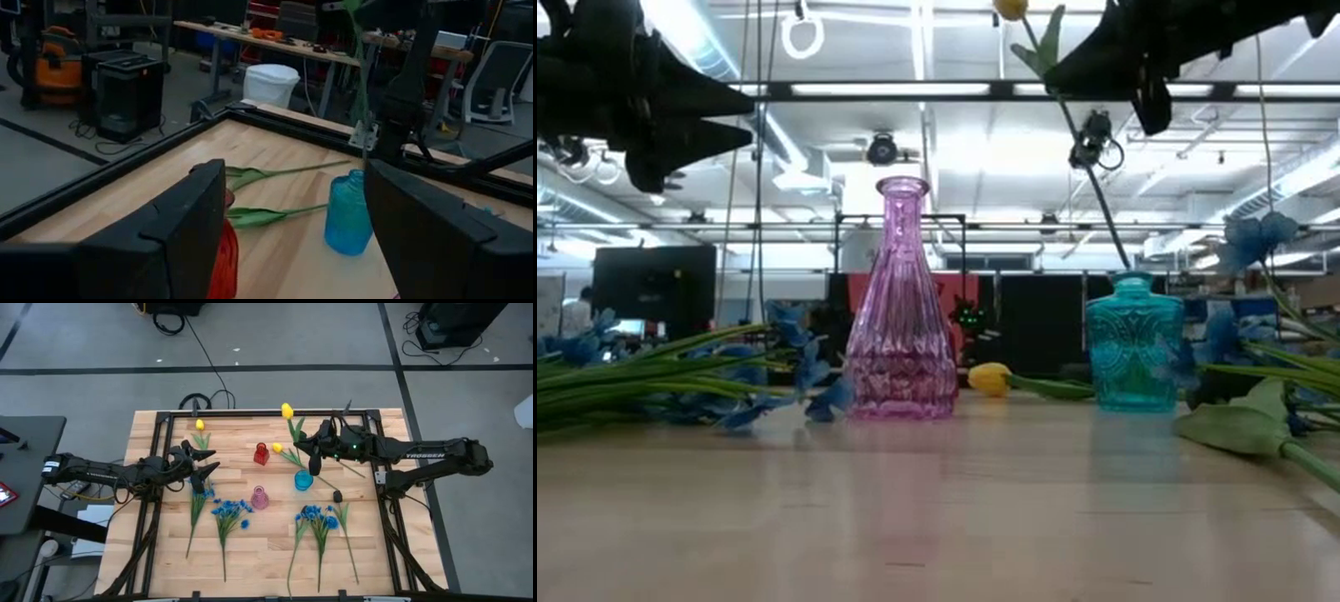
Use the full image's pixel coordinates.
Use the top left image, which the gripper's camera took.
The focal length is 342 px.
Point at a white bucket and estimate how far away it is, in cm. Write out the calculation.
Position in the image: (267, 84)
Edge pixels: (243, 81), (294, 87)
Size in pixels = sqrt((294 - 243)**2 + (87 - 81)**2) = 51 px
Real size ~ 37.1 cm
Distance from the camera = focal length * real size / size in pixels = 342 * 37.1 / 51 = 248.8 cm
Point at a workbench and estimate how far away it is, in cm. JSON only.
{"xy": [292, 50], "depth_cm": 276.2}
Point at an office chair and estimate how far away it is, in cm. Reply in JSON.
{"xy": [493, 83], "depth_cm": 261.4}
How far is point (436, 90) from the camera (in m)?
2.83
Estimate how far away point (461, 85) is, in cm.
265.7
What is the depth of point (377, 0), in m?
0.33
